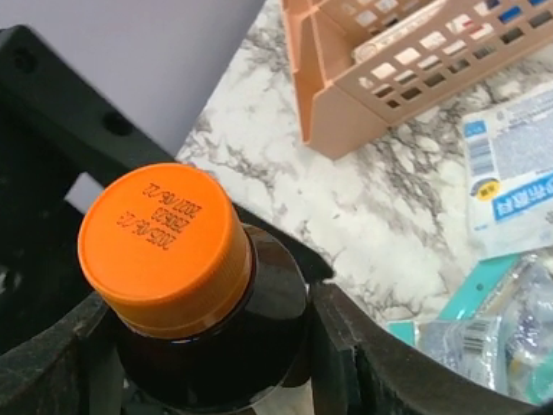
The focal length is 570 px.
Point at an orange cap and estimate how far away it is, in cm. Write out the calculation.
Position in the image: (162, 241)
Endpoints: (118, 179), (214, 323)
Apparent size = √((214 - 118)² + (323 - 179)²) = 173 px
Physical size ≈ 3.2 cm
Distance from the camera = focal length · physical size / apparent size = 570 · 3.2 / 173 = 10.5 cm
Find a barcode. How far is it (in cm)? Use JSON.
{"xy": [478, 150], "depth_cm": 40.6}
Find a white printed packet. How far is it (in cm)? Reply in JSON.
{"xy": [539, 169], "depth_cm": 37.3}
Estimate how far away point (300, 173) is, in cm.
55.2
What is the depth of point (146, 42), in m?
0.660
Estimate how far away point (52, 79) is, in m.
0.169
